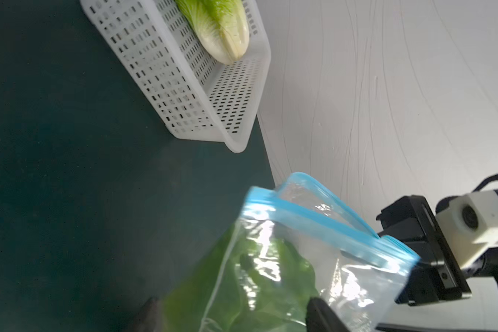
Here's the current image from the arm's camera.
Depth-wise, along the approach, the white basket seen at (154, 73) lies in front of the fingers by 9.1 in.
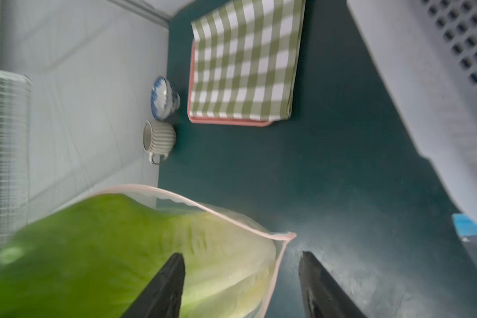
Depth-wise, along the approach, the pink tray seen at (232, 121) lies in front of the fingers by 13.7 in.
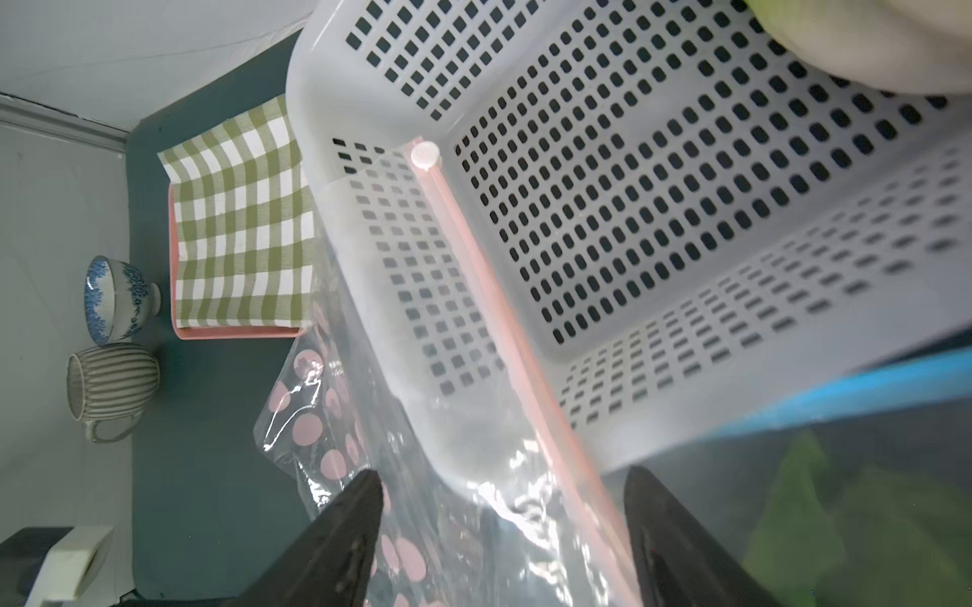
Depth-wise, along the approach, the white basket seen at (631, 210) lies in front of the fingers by 5.9 in.
